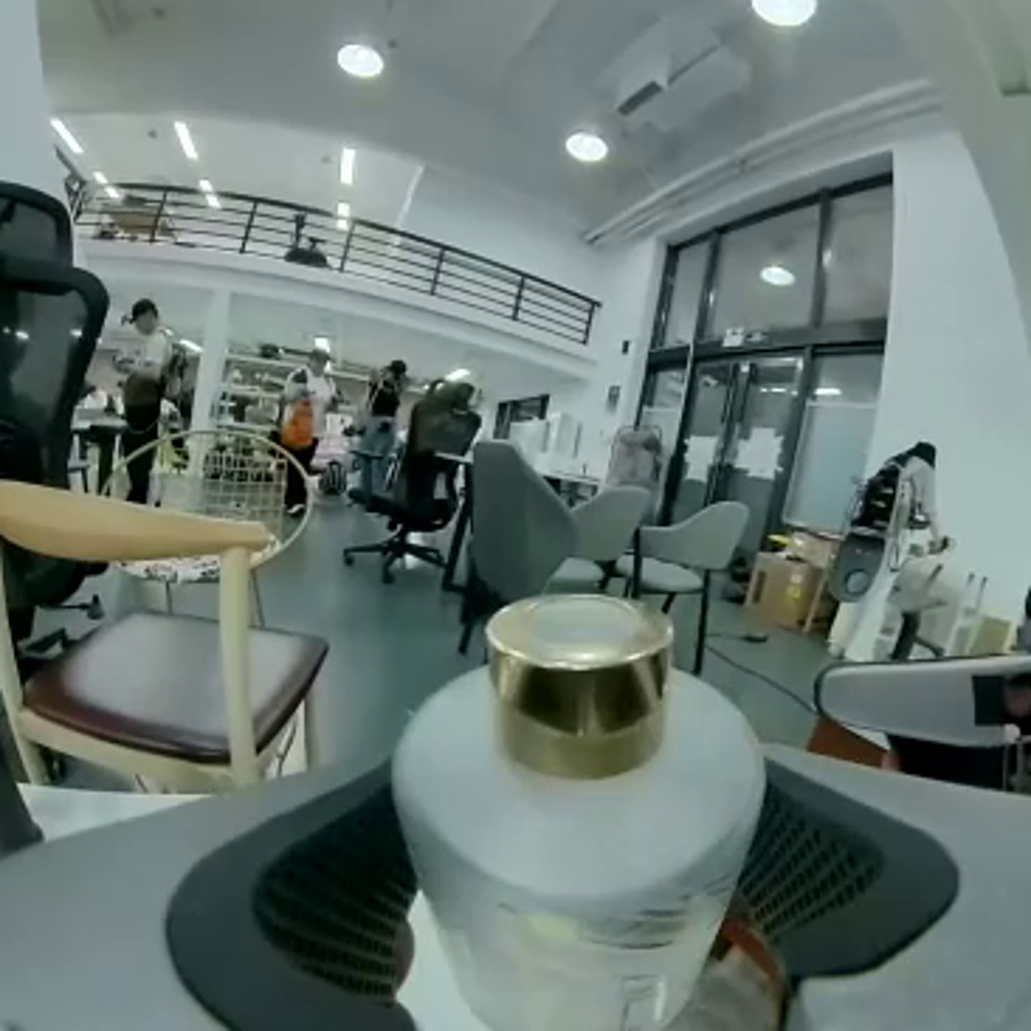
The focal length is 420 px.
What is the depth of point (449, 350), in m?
5.555
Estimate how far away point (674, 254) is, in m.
5.348
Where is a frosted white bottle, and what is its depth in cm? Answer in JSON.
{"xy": [578, 866], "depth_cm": 5.0}
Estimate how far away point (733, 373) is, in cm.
459.4
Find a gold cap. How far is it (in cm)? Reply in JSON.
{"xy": [578, 680], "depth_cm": 5.3}
